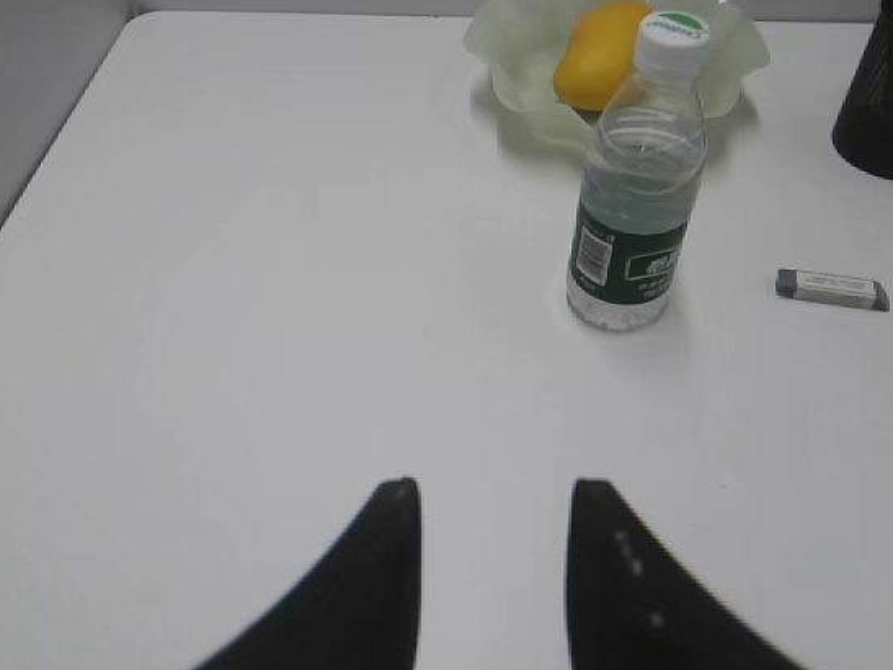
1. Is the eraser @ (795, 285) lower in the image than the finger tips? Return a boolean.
False
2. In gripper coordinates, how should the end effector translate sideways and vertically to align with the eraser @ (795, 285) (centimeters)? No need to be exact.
Right by 18 centimeters and down by 7 centimeters
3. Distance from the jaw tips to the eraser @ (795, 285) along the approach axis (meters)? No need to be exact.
0.35 meters
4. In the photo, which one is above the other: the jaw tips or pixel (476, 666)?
The jaw tips
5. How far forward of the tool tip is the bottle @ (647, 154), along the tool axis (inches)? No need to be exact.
11 inches
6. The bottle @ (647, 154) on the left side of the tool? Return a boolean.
False
